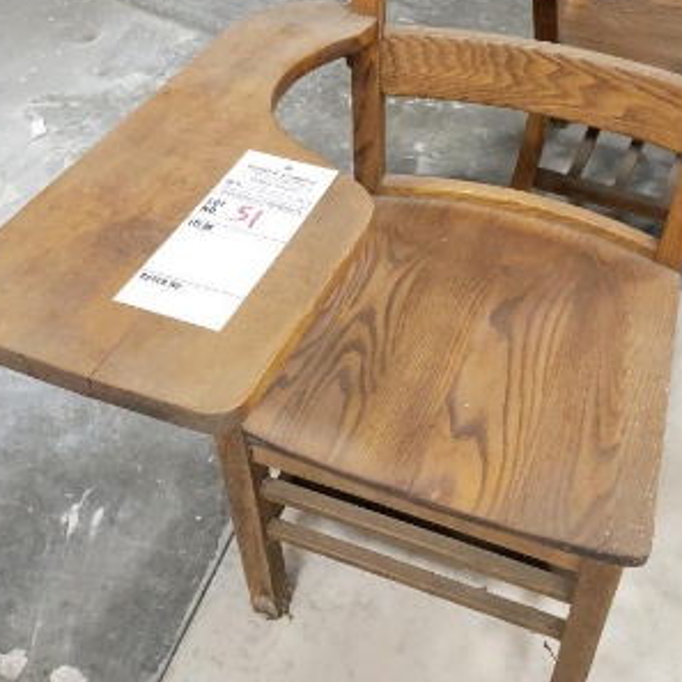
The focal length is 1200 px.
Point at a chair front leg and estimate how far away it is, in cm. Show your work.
Location: (253, 527)
Edge pixels: (228, 432), (276, 618)
Size in the image = sqrt((276 - 228)^2 + (618 - 432)^2) = 192 px
Actual size ≈ 20.5 cm
Distance = focal length * actual size / size in the image = 1200 * 20.5 / 192 = 128.1 cm
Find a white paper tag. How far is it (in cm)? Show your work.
Location: (228, 242)
Edge pixels: (150, 311), (320, 166)
Size in the image = sqrt((320 - 150)^2 + (311 - 166)^2) = 223 px
Actual size ≈ 17.9 cm
Distance = focal length * actual size / size in the image = 1200 * 17.9 / 223 = 96.3 cm
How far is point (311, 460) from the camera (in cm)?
108.3
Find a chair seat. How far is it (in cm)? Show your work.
Location: (487, 375)
Edge pixels: (308, 334), (662, 416)
Size in the image = sqrt((662 - 308)^2 + (416 - 334)^2) = 363 px
Actual size ≈ 34.3 cm
Distance = focal length * actual size / size in the image = 1200 * 34.3 / 363 = 113.4 cm
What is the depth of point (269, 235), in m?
0.96
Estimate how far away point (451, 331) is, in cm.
117.2
